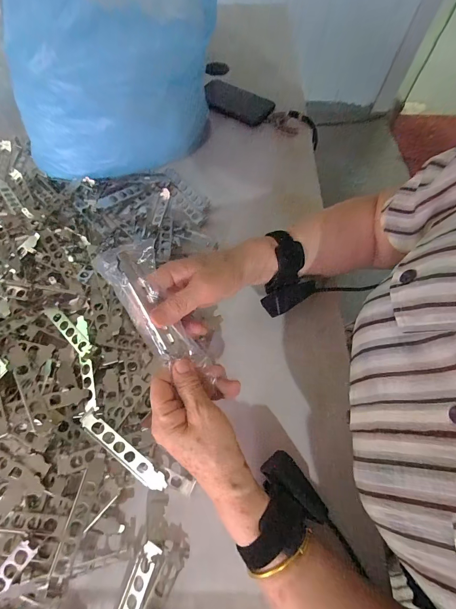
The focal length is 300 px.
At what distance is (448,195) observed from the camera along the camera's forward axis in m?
0.292

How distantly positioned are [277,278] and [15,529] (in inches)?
15.51

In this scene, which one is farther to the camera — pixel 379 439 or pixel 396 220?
pixel 396 220

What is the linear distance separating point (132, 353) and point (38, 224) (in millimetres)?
263

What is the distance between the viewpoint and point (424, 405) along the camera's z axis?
23.4 centimetres

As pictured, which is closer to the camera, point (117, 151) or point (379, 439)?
point (379, 439)

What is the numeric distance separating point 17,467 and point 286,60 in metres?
1.050

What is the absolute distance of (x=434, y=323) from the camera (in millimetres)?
237

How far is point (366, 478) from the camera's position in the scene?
9.78 inches

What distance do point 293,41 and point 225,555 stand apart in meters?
1.066

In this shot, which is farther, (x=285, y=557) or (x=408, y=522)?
(x=285, y=557)

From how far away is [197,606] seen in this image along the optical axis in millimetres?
276

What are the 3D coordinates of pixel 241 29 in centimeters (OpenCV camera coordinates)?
(2.4, -60.4, 71.1)

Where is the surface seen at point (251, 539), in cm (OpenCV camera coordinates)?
(1.9, 20.1, 24.9)

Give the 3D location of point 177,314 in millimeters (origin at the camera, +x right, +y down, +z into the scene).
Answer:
(-52, 11, 296)

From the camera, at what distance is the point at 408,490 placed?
8.67 inches

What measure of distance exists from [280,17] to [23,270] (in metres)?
0.767

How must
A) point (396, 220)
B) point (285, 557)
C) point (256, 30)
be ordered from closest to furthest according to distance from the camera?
point (285, 557) → point (396, 220) → point (256, 30)

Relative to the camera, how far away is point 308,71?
3.247 feet

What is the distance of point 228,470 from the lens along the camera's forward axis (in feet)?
0.860

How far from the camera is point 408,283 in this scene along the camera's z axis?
26.6 centimetres

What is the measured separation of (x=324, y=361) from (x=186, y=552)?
0.279 m

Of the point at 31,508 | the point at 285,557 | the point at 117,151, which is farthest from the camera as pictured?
the point at 117,151
